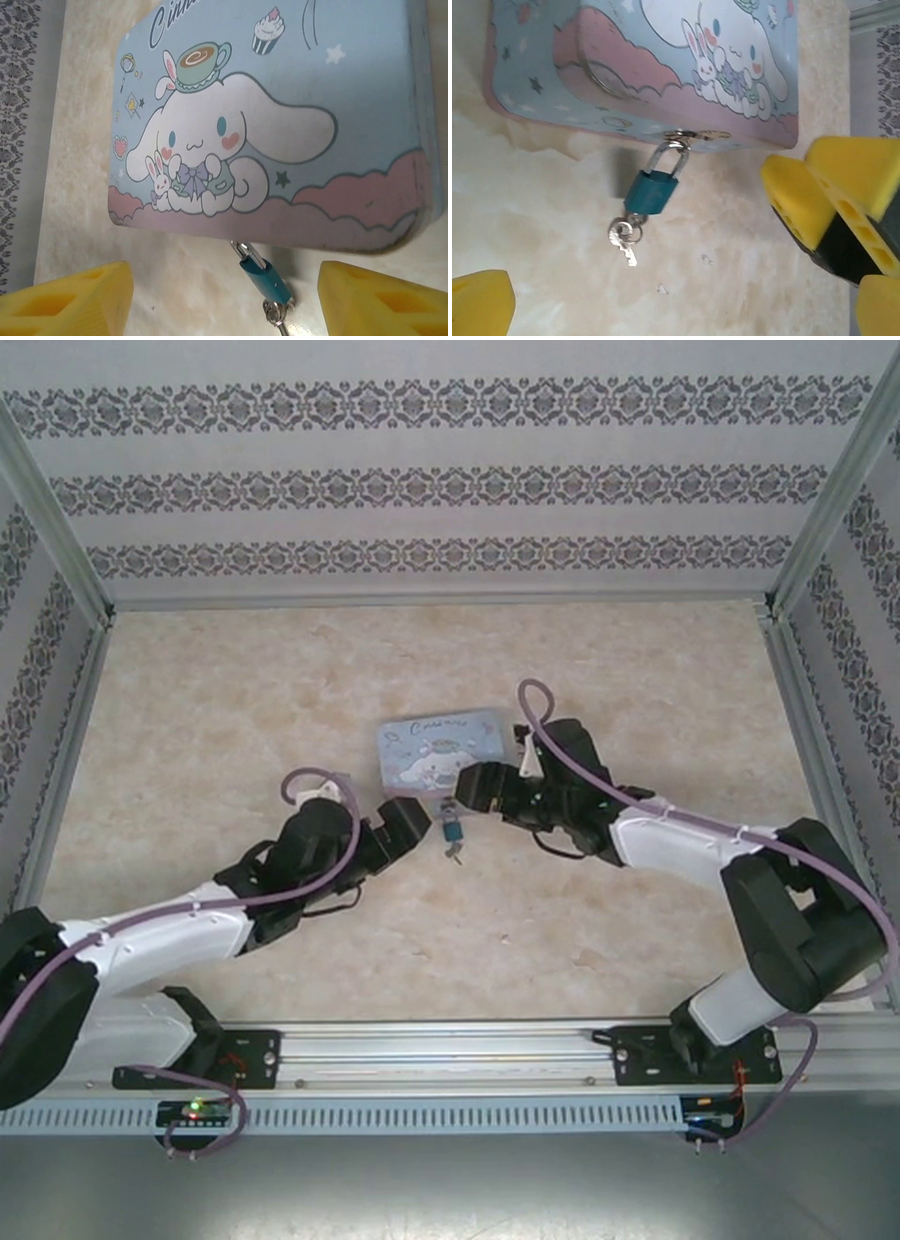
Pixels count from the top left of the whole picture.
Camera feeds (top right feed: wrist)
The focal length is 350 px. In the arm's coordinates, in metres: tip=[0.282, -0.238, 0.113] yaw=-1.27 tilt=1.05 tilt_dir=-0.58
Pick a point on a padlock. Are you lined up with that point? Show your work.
Padlock: pixel (653, 188)
Where the gripper would land if lowered straight down: (504, 257)
Error right in the picture: about 0.065 m
Error up in the picture: about 0.032 m
Picture right, in the arm's axes = (cos(yaw), sin(yaw)) = (cos(-1.27), sin(-1.27)) = (0.296, -0.955)
Picture up, in the arm's axes = (-sin(yaw), cos(yaw)) = (0.955, 0.296)
Move = error right * picture right + error up * picture up = 0.065 * (0.296, -0.955) + 0.032 * (0.955, 0.296) = (0.050, -0.053) m
Target = tip + move = (0.282, -0.238) + (0.050, -0.053) = (0.332, -0.291) m
Distance to move = sqrt(0.050^2 + (-0.053)^2) = 0.073 m
Lined up (within 0.02 m)? 0.073 >= 0.02, so no
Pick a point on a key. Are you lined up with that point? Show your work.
Key: pixel (625, 242)
Where the gripper would land if lowered straight down: (504, 257)
Error right in the picture: about 0.071 m
Error up in the picture: about 0.001 m
Picture right, in the arm's axes = (cos(yaw), sin(yaw)) = (cos(-1.27), sin(-1.27)) = (0.296, -0.955)
Picture up, in the arm's axes = (-sin(yaw), cos(yaw)) = (0.955, 0.296)
Move = error right * picture right + error up * picture up = 0.071 * (0.296, -0.955) + 0.001 * (0.955, 0.296) = (0.022, -0.068) m
Target = tip + move = (0.282, -0.238) + (0.022, -0.068) = (0.304, -0.306) m
Distance to move = sqrt(0.022^2 + (-0.068)^2) = 0.071 m
Lined up (within 0.02 m)? 0.071 >= 0.02, so no
